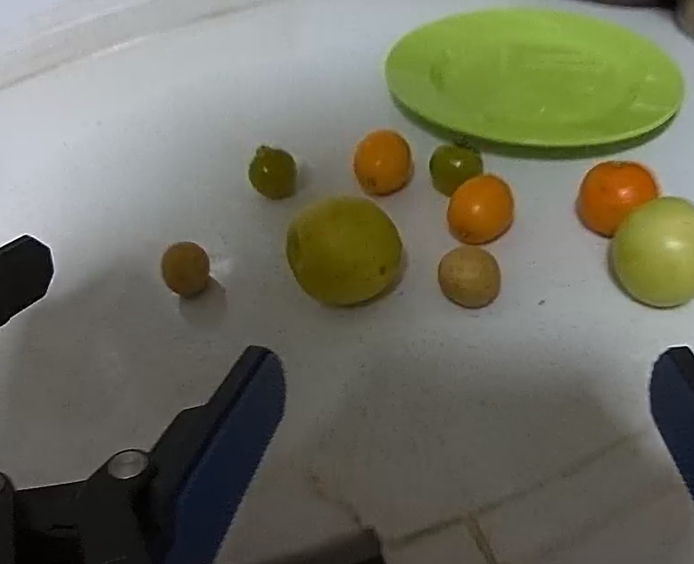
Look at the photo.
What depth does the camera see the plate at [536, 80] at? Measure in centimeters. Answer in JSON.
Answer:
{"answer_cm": 37}
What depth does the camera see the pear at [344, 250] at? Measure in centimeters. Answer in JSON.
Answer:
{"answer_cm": 23}
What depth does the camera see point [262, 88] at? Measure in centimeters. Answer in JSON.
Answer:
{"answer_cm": 42}
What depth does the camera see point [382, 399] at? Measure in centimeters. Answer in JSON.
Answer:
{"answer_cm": 22}
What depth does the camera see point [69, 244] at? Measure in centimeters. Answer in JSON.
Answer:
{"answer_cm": 32}
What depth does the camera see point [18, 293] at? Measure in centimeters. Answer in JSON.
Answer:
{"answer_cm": 14}
